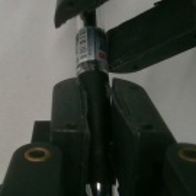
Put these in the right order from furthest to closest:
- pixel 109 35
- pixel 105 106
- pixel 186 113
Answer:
pixel 186 113 > pixel 109 35 > pixel 105 106

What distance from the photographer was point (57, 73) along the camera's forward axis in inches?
7.22

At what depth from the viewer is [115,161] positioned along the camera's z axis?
0.271 feet

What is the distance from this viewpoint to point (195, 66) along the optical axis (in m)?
0.196

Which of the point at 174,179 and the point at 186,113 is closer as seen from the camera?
the point at 174,179

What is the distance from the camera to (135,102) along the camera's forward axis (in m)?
0.080

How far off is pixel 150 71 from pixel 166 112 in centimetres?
2.6

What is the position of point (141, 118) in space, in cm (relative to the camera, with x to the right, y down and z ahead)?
(1.0, 0.4, 7.2)

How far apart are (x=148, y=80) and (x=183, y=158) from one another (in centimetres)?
12.4

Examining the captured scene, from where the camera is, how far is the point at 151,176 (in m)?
0.073

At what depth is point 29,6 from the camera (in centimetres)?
19.4

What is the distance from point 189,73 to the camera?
0.637 feet

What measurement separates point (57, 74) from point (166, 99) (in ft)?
0.212

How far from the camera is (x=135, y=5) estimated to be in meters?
0.204

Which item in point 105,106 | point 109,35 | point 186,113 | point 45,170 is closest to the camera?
point 45,170

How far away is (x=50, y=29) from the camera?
0.191m

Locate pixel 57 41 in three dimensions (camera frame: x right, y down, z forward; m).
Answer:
(-0.025, -0.035, 0.189)

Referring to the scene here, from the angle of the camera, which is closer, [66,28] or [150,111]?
[150,111]

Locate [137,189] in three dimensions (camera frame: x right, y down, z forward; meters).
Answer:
(0.009, 0.021, 0.073)

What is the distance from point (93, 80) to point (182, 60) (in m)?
0.114

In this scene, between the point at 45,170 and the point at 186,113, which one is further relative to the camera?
the point at 186,113
